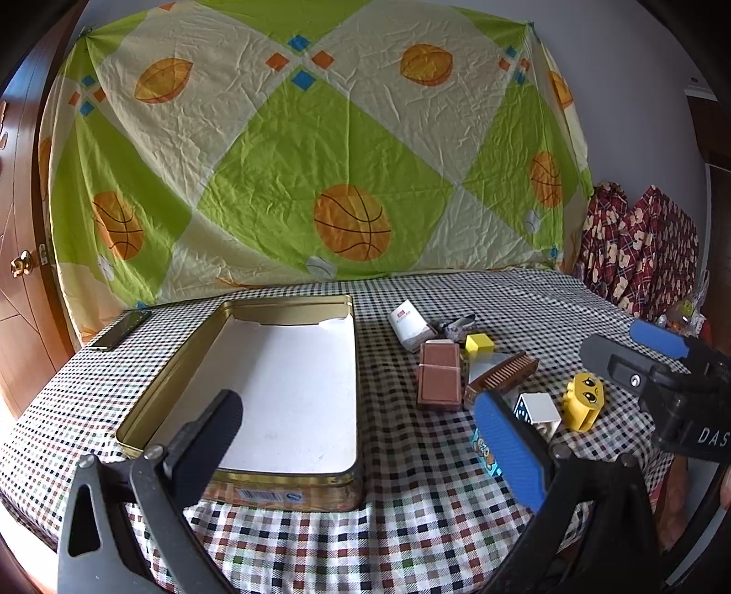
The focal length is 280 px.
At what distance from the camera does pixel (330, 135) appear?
0.449 m from the camera.
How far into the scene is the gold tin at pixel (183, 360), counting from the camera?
Depth: 0.269 m.
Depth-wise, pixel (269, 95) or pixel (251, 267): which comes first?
Pixel (269, 95) is closer to the camera.
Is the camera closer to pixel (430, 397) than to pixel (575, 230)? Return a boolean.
True
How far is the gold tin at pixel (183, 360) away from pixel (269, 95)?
I'd say 0.478 m.
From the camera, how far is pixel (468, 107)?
Its depth is about 0.467 m.
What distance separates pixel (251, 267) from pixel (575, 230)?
Straight line: 0.950 m.
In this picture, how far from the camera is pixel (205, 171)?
It's 0.422 m away.
